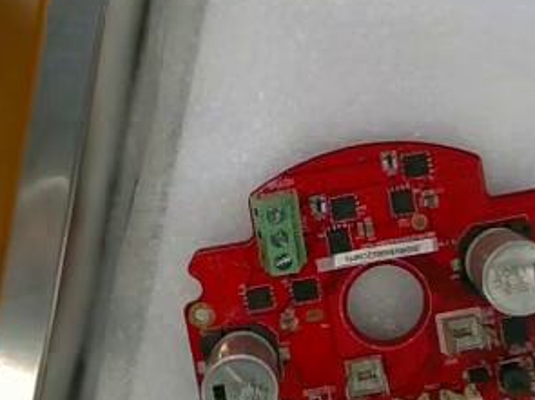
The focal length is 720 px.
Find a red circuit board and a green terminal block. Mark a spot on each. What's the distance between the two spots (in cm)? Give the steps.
Red circuit board: at (318, 348), depth ≈ 16.4 cm
Green terminal block: at (276, 223), depth ≈ 16.0 cm
Gap in the image plane ≈ 3.1 cm
Depth gap = 16.4 − 16.0 = 0.4 cm
Total distance = √(gap in the image plane² + depth gap²) = √(3.1² + 0.4²) = 3.1 cm
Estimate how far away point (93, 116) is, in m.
0.138
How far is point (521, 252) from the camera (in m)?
0.150
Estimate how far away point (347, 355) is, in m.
0.164
